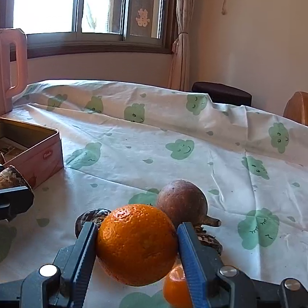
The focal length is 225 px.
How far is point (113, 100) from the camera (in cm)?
44.0
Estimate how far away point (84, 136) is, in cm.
34.8
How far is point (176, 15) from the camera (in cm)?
191.0
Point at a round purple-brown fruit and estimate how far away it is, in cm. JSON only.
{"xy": [183, 199], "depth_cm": 17.4}
